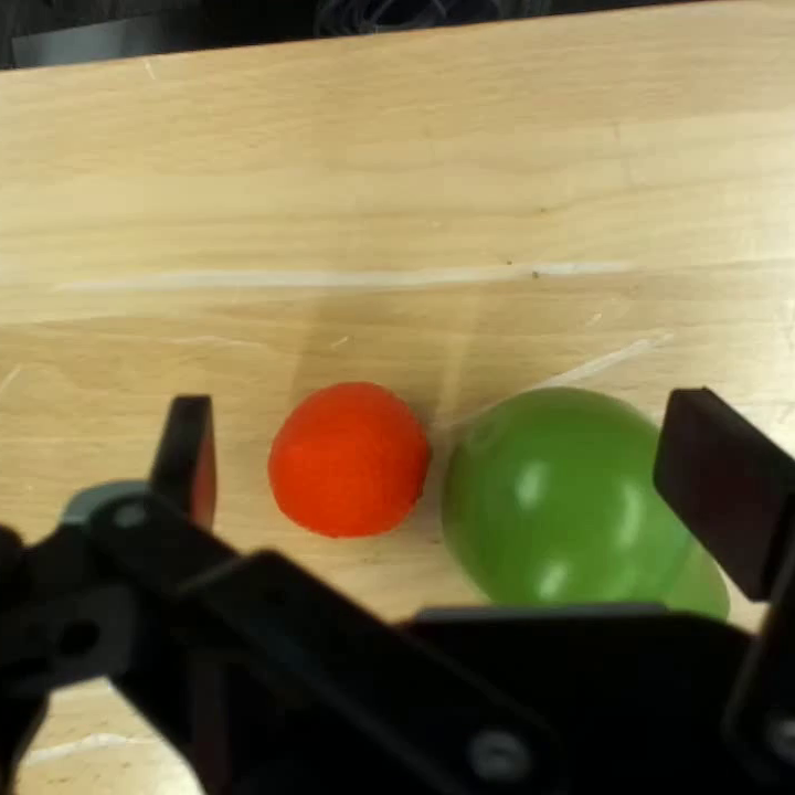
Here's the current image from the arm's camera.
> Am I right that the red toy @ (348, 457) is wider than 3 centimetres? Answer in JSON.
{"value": true}
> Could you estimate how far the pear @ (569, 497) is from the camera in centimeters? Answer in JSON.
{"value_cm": 19.7}
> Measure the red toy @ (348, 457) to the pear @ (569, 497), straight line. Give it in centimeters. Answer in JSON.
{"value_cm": 5.6}
